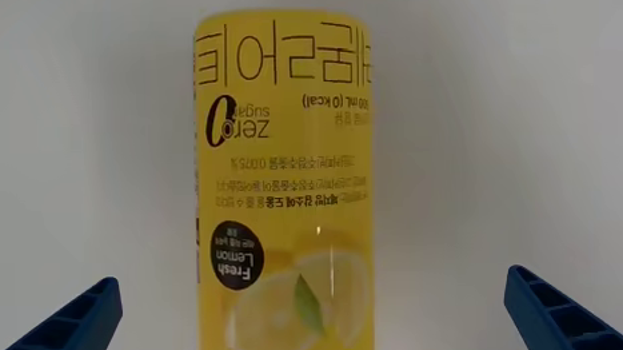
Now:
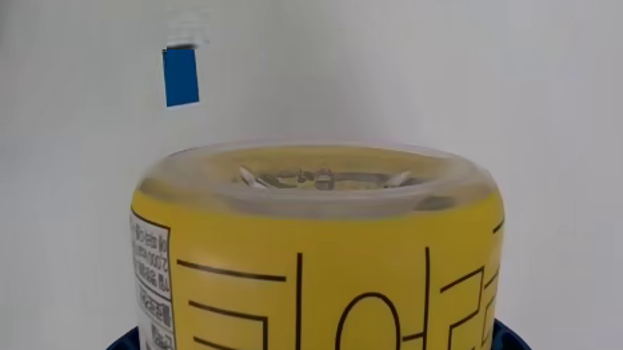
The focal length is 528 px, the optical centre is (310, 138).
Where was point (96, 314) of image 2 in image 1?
[96, 201]
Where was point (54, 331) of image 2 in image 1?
[60, 229]
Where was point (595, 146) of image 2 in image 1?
out of view
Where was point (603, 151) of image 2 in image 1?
out of view
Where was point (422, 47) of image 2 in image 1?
out of view
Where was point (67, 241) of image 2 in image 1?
[39, 133]
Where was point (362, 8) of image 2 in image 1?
out of view
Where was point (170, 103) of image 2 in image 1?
out of view
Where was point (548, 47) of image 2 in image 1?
out of view
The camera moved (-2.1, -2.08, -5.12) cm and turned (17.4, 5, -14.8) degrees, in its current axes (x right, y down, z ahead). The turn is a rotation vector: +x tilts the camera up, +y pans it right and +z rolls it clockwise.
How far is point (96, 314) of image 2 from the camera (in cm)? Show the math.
In image 1: (96, 201)
Lens distortion: small
With the camera's turn undone = (96, 201) rotated by (-17.4, -5, 14.8) degrees = (-10, 307)
Shift in x = -10 - 96 = -106 px
Pixels from centre = -10 - 310 = -320 px
Depth = (focal length × move right - pixels from centre × move ahead) / shift = (528 × (-2.1) - (-320) × (-5.12)) / (-106) = (-1108.8 - 1638.4) / (-106) = -2747.2 / (-106) = 25.9 cm
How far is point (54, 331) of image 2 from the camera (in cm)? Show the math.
In image 1: (60, 229)
Lens distortion: small
With the camera's turn undone = (60, 229) rotated by (-17.4, -5, 14.8) degrees = (-64, 330)
Shift in x = -64 - 54 = -118 px
Pixels from centre = -64 - 310 = -374 px
Depth = (focal length × move right - pixels from centre × move ahead) / shift = (528 × (-2.1) - (-374) × (-5.12)) / (-118) = (-1108.8 - 1914.88) / (-118) = -3023.68 / (-118) = 25.6 cm
